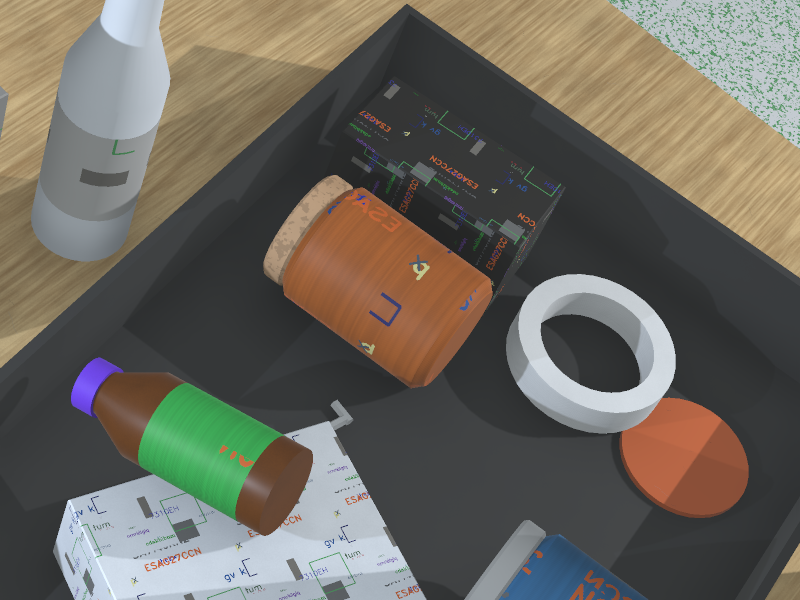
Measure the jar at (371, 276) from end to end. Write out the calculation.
True size ≈ 13.2 cm
Opposite edges: (288, 216), (463, 342)
Apparent size = √((463 − 288)² + (342 − 216)²) = 216 px
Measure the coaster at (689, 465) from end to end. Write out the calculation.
True size ≈ 7.6 cm
Opposite edges: (649, 416), (727, 510)
Apparent size = √((727 − 649)² + (510 − 416)²) = 122 px
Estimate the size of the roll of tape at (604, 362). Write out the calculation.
True size ≈ 10.3 cm
Opposite edges: (519, 312), (662, 396)
Apparent size = √((662 − 519)² + (396 − 312)²) = 166 px
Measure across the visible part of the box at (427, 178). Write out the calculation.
True size ≈ 13.9 cm
Opposite edges: (351, 121), (527, 254)
Apparent size = √((527 − 351)² + (254 − 121)²) = 221 px
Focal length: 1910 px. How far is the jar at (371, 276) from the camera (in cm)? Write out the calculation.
Distance = focal length × true size ÷ apparent size = 1910 × 13.2 ÷ 216 = 116.7 cm
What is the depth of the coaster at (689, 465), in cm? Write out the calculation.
Distance = focal length × true size ÷ apparent size = 1910 × 7.6 ÷ 122 = 119.0 cm
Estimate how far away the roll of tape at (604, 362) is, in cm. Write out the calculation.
Distance = focal length × true size ÷ apparent size = 1910 × 10.3 ÷ 166 = 118.5 cm
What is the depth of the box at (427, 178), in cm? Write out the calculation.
Distance = focal length × true size ÷ apparent size = 1910 × 13.9 ÷ 221 = 120.1 cm
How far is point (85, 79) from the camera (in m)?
1.050
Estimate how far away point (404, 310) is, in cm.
111.8
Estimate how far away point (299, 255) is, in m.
1.131
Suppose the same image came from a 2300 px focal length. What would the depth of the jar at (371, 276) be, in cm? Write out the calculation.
Distance = focal length × true size ÷ apparent size = 2300 × 13.2 ÷ 216 = 140.6 cm
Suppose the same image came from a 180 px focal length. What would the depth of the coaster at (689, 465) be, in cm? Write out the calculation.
Distance = focal length × true size ÷ apparent size = 180 × 7.6 ÷ 122 = 11.2 cm
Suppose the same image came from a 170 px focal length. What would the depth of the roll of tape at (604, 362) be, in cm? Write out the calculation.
Distance = focal length × true size ÷ apparent size = 170 × 10.3 ÷ 166 = 10.5 cm
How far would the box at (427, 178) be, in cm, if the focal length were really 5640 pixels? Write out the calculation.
Distance = focal length × true size ÷ apparent size = 5640 × 13.9 ÷ 221 = 354.7 cm
